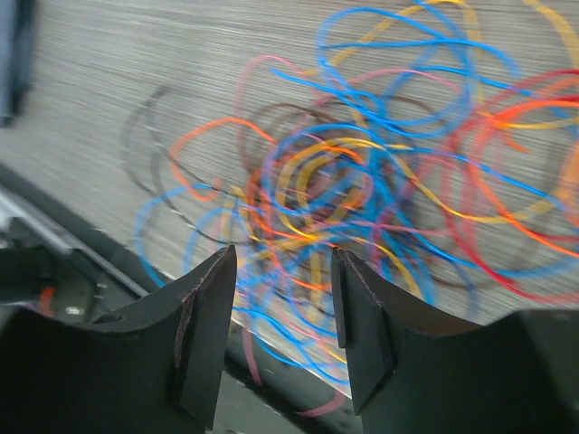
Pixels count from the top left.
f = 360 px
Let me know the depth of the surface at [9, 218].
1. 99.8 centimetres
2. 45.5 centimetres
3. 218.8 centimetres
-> 2.
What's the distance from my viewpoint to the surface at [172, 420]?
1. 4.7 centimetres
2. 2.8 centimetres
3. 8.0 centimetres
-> 3.
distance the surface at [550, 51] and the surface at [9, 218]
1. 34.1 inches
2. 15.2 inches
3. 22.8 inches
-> 3.
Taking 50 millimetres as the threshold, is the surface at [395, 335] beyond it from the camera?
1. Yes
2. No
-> 1.
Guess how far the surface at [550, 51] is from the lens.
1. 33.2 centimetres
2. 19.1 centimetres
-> 2.
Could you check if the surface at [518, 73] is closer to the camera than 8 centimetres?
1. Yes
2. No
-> 2.
